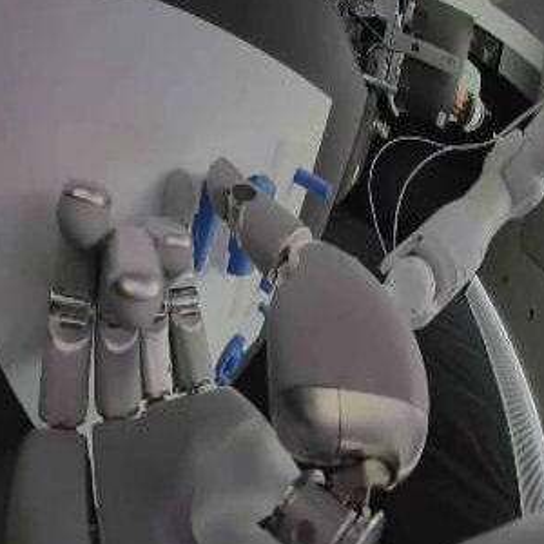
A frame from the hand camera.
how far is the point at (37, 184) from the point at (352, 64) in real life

451 millimetres.

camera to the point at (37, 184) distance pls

55 millimetres.

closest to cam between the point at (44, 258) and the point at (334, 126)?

The point at (44, 258).

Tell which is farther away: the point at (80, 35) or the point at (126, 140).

The point at (126, 140).

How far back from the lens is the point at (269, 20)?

130 millimetres.

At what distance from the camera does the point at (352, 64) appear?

351 millimetres.

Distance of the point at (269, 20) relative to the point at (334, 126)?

273 millimetres.

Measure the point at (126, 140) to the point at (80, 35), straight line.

40 millimetres.

